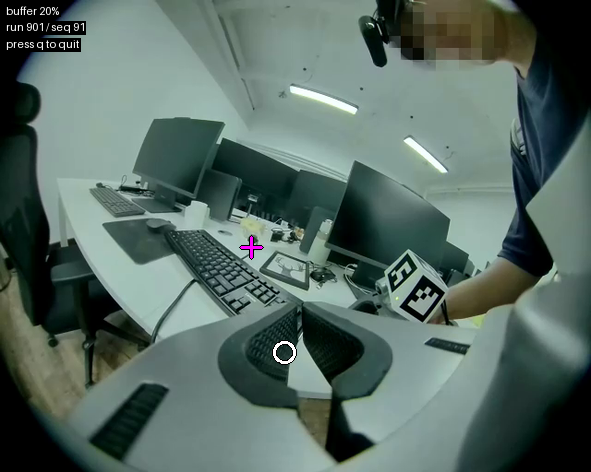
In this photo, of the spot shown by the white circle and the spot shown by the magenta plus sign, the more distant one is the spot shown by the magenta plus sign.
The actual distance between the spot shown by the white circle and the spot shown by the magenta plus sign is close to 49.0 centimetres.
